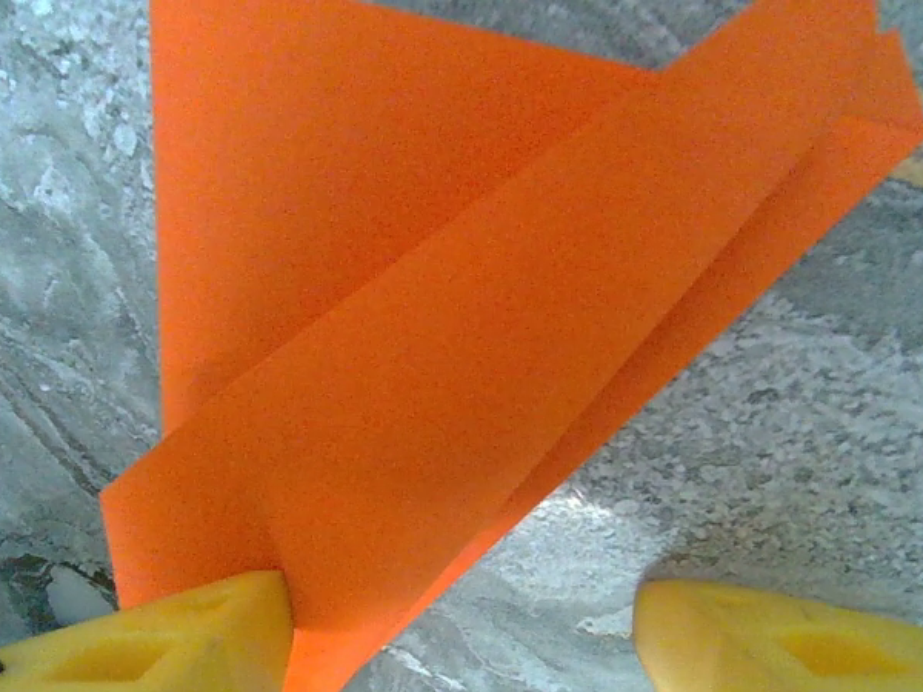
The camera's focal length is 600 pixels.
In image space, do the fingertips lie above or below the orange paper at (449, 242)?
below

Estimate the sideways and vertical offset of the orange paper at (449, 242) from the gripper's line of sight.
0.3 cm to the left / 5.6 cm up

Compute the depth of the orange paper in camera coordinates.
about 6.9 cm

